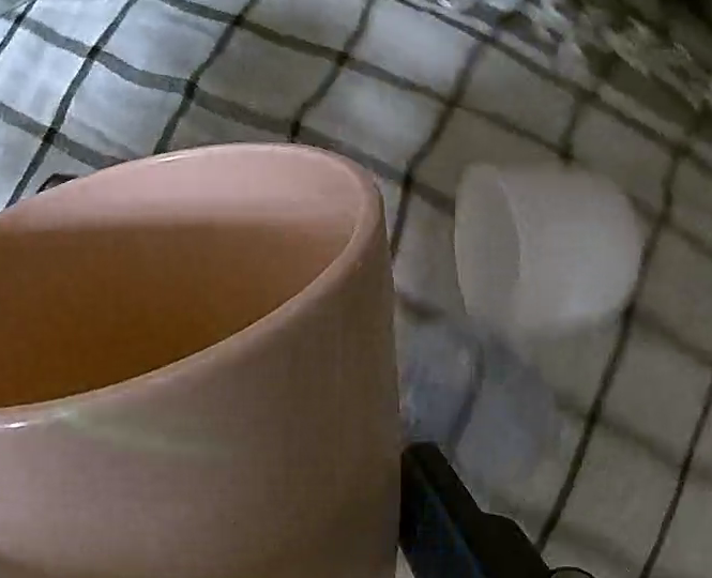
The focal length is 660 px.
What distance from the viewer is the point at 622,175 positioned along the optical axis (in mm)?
322

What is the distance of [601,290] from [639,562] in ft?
0.43

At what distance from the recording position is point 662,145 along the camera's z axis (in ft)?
1.08

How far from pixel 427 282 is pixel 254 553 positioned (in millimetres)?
227

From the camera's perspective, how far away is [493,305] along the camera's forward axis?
24.9 cm

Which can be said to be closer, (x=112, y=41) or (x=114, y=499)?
(x=114, y=499)

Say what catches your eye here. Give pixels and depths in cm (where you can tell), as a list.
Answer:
- clear plastic bottle (493,401)
- small white cup (546,241): 23.9 cm
- pink cup (171,401): 6.5 cm
- checked cloth (182,59): 31.8 cm

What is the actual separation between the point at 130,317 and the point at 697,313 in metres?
0.28

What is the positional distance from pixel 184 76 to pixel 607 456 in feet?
0.91

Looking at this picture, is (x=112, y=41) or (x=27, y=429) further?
(x=112, y=41)

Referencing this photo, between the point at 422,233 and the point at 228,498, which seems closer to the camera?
the point at 228,498

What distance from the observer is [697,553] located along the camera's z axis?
0.903ft

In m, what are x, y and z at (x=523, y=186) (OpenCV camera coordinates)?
(0.065, -0.038, 0.246)

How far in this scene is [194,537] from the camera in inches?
2.85

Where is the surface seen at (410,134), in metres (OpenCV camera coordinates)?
(0.028, -0.074, 0.316)

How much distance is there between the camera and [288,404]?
0.241ft

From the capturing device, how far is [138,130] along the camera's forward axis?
30.5 centimetres

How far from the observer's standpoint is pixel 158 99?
310mm
